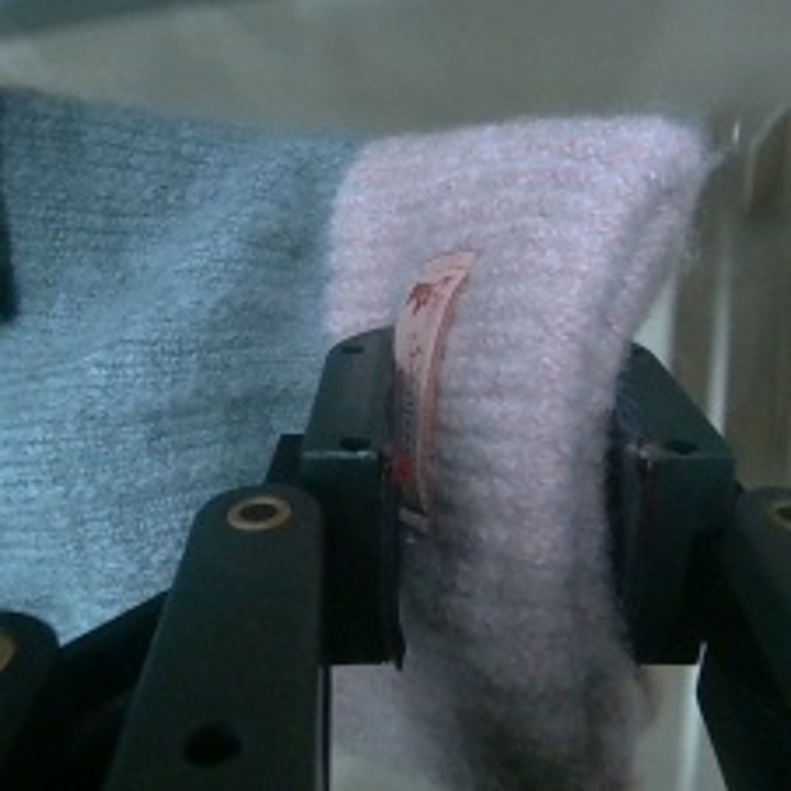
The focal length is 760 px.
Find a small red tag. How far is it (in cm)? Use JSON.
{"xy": [425, 313], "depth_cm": 9.5}
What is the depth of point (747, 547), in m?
0.07
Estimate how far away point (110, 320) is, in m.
0.11
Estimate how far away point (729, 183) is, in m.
0.17
